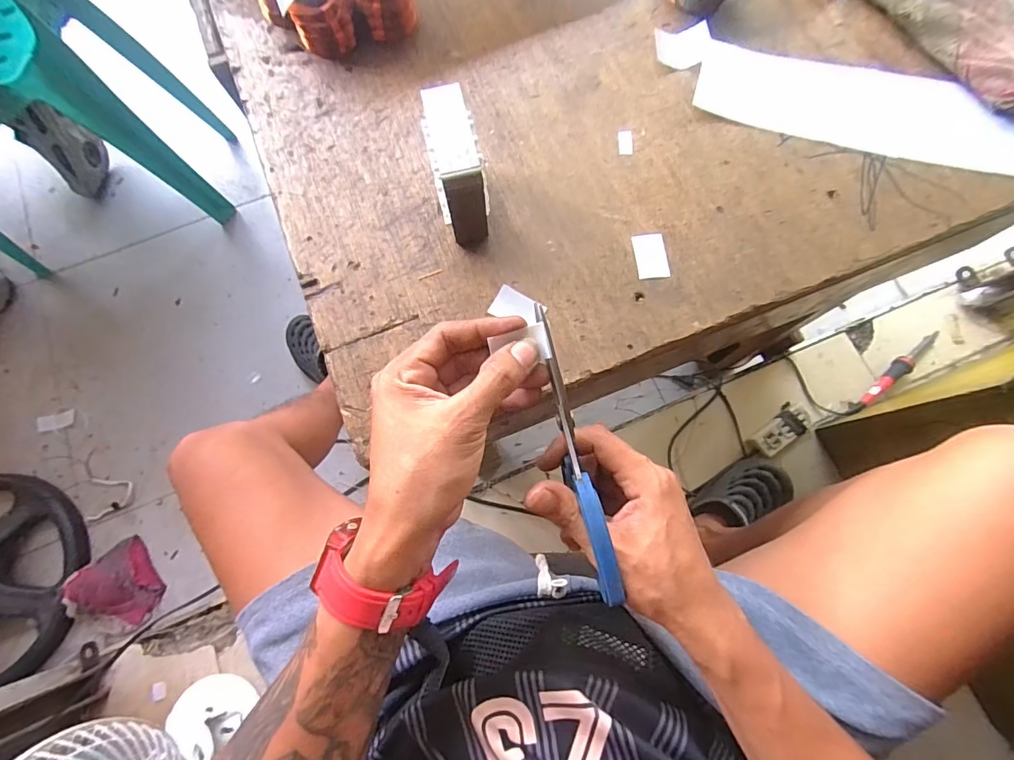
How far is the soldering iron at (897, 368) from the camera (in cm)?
77.8
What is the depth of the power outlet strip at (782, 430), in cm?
76.8
